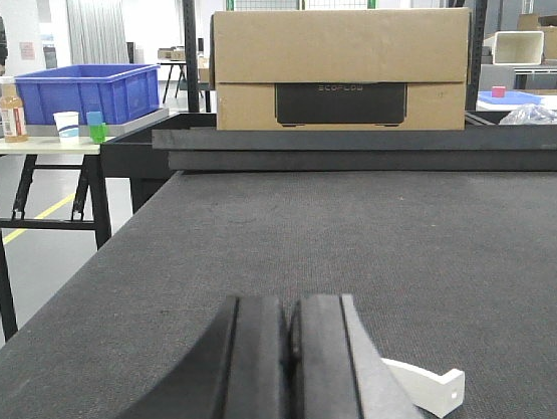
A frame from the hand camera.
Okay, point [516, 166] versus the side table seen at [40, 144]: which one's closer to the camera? In the comparison between point [516, 166] and the side table seen at [40, 144], the closer to the camera is point [516, 166].
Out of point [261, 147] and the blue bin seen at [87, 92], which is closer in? Between point [261, 147] and the blue bin seen at [87, 92], the one closer to the camera is point [261, 147].
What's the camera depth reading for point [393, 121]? The image puts point [393, 121] at a depth of 93.9 centimeters.
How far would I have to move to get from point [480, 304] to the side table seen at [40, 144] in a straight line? Point [480, 304] and the side table seen at [40, 144] sit about 130.4 centimeters from each other.
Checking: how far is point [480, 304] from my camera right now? The distance between the lens and point [480, 304] is 47.1 centimeters.
